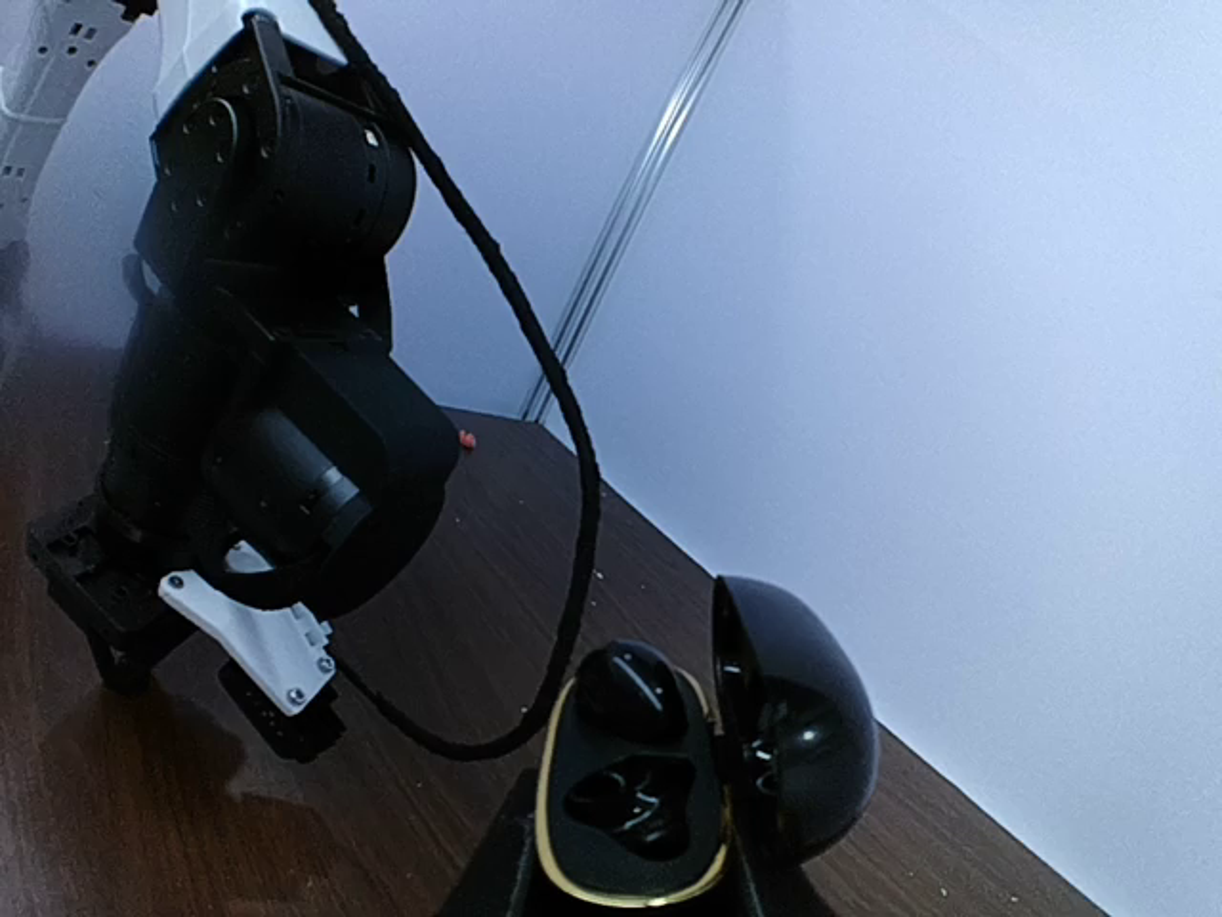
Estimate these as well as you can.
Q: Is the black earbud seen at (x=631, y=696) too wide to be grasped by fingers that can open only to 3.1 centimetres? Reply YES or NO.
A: NO
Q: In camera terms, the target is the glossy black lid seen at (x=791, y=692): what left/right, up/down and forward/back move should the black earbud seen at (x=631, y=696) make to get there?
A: right: 1.9 centimetres; up: 0.4 centimetres; back: 1.1 centimetres
